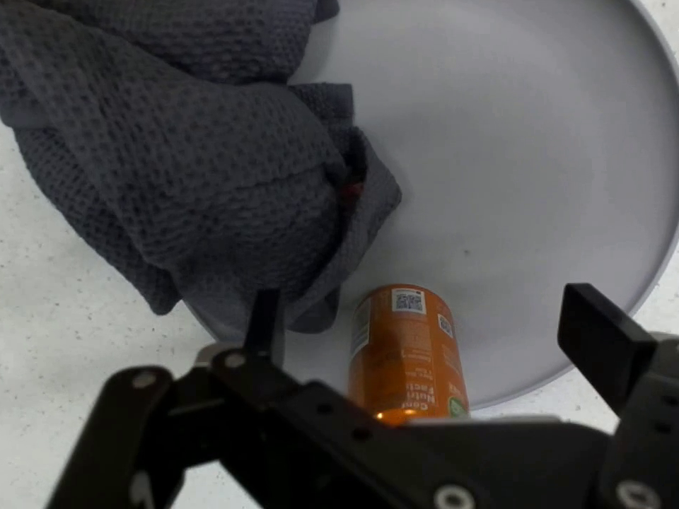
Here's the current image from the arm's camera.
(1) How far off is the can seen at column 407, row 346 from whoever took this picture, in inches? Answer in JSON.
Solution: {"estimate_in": 10}
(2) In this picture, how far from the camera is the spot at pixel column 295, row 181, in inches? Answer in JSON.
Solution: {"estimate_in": 8}
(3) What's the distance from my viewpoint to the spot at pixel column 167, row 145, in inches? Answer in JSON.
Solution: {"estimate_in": 7}
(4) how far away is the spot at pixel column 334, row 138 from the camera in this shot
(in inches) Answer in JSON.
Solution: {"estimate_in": 10}
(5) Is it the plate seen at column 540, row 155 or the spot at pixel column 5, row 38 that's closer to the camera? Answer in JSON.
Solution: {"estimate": "spot at pixel column 5, row 38"}
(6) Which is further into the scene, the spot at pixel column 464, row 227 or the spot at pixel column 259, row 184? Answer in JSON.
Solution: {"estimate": "spot at pixel column 464, row 227"}
